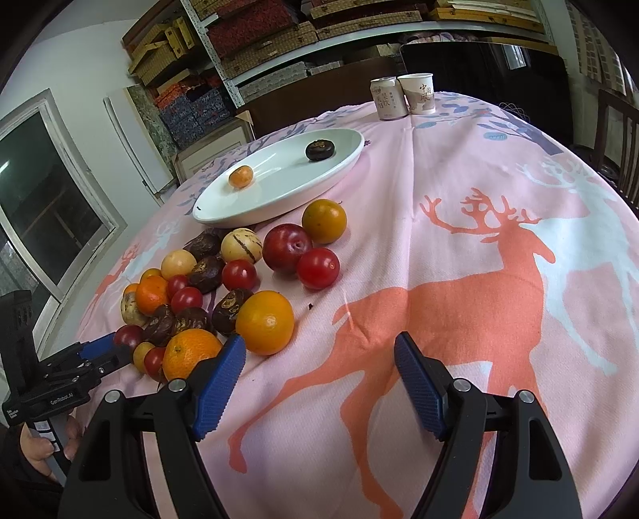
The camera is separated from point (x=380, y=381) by 11 centimetres.
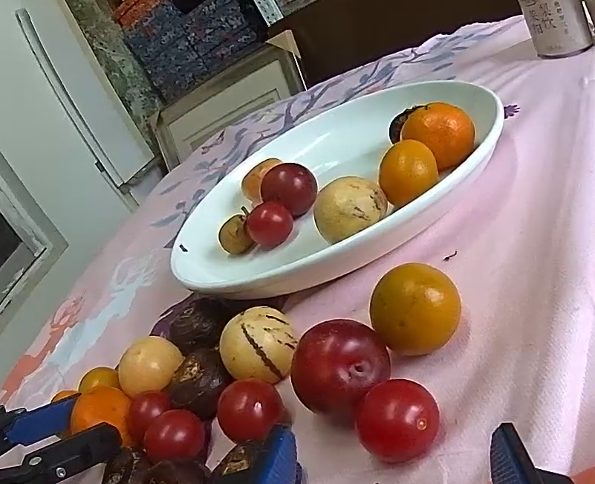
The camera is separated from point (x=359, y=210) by 24 centimetres.
